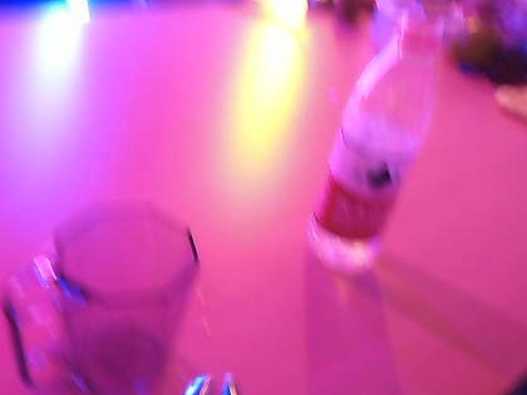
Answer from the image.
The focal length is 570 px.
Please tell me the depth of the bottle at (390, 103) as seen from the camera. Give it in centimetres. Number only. 42.8
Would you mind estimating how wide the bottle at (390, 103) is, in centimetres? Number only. 6.1
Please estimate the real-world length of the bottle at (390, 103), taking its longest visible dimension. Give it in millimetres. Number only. 222
